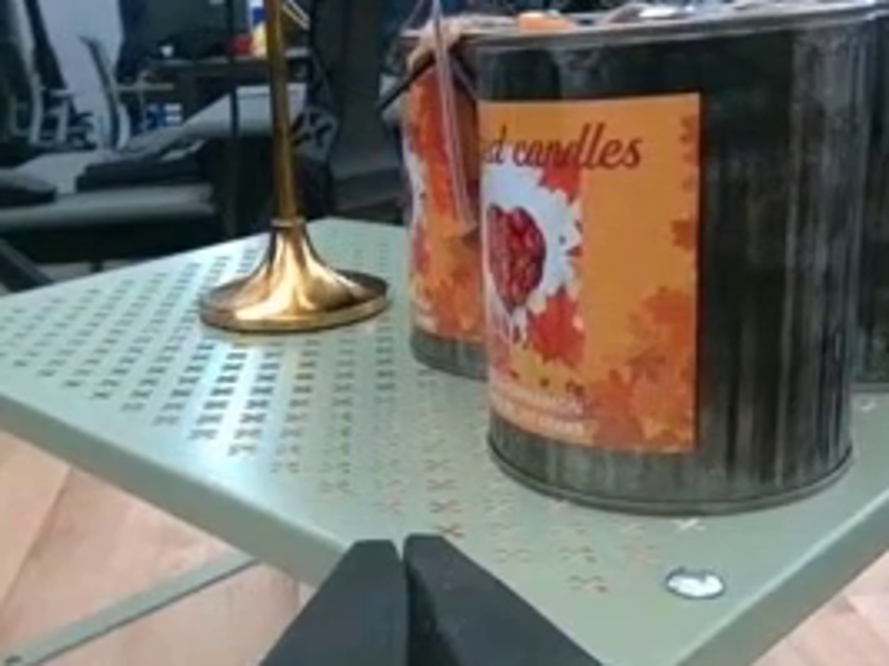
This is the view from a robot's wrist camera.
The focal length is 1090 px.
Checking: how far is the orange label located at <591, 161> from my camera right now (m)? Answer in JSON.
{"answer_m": 0.171}

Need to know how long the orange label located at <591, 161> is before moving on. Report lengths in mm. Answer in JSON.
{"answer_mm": 57}

